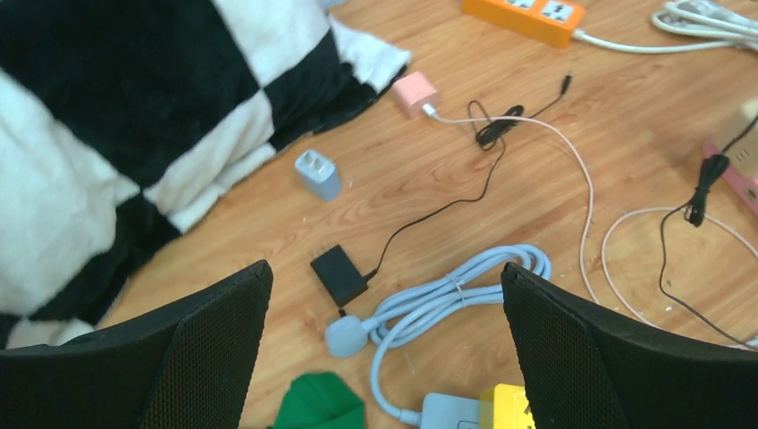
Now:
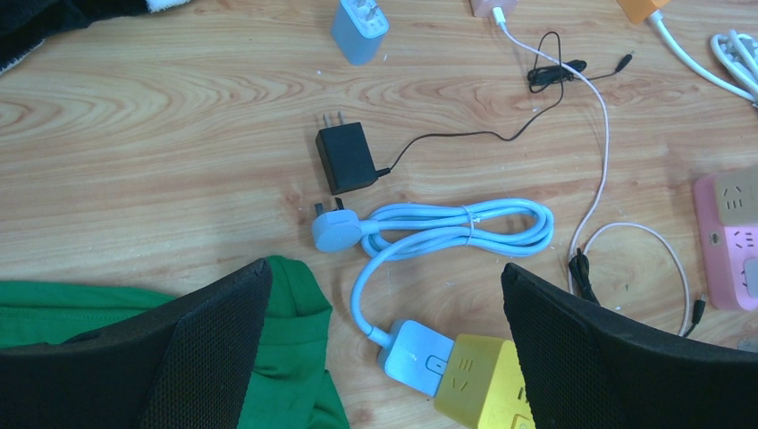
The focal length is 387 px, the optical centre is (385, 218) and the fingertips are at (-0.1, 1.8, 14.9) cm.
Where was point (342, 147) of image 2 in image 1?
[330, 269]
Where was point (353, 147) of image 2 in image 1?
[339, 265]
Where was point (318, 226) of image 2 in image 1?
[327, 338]
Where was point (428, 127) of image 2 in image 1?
[402, 221]
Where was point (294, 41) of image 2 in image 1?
[281, 205]
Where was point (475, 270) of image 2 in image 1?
[489, 325]
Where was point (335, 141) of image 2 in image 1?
[324, 266]
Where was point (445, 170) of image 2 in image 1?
[429, 249]
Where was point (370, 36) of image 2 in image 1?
[323, 179]
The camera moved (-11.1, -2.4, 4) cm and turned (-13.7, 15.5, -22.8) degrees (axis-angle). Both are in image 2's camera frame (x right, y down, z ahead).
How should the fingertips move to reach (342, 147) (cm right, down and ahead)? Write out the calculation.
Match in image 1: (330, 269)
Lens distortion: small
With the camera's turn undone = (330, 269) rotated by (13.7, -15.5, 22.8) degrees = (220, 129)
Disparity in x = 220 - 342 = -122 px
Pixels from centre = 220 - 385 = -165 px
Depth = (focal length · move right - pixels from centre · move ahead) / disparity = (387 · (-11.1) - (-165) · 4) / (-122) = (-4295.7 - (-660)) / (-122) = -3635.7 / (-122) = 29.8 cm
Right of the camera = (x - centre x) · depth / focal length = (342 - 385) · 29.8 / 387 = -3.3 cm
Down from the camera = (y - centre y) · depth / focal length = (147 - 218) · 29.8 / 387 = -5.5 cm
Offset = (right, down, depth) - fingertips = (-3.3, -5.5, 29.8) - (-0.1, 1.8, 14.9) = (-3.2, -7.3, 14.9) cm
If I closed now, would that point be between the fingertips? no
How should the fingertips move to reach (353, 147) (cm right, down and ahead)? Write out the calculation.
Match in image 1: (339, 265)
Lens distortion: small
With the camera's turn undone = (339, 265) rotated by (13.7, -15.5, 22.8) degrees = (231, 129)
Disparity in x = 231 - 353 = -122 px
Pixels from centre = 231 - 385 = -154 px
Depth = (focal length · move right - pixels from centre · move ahead) / disparity = (387 · (-11.1) - (-154) · 4) / (-122) = (-4295.7 - (-616)) / (-122) = -3679.7 / (-122) = 30.2 cm
Right of the camera = (x - centre x) · depth / focal length = (353 - 385) · 30.2 / 387 = -2.5 cm
Down from the camera = (y - centre y) · depth / focal length = (147 - 218) · 30.2 / 387 = -5.5 cm
Offset = (right, down, depth) - fingertips = (-2.5, -5.5, 30.2) - (-0.1, 1.8, 14.9) = (-2.4, -7.3, 15.3) cm
If I closed now, would that point be between the fingertips? no
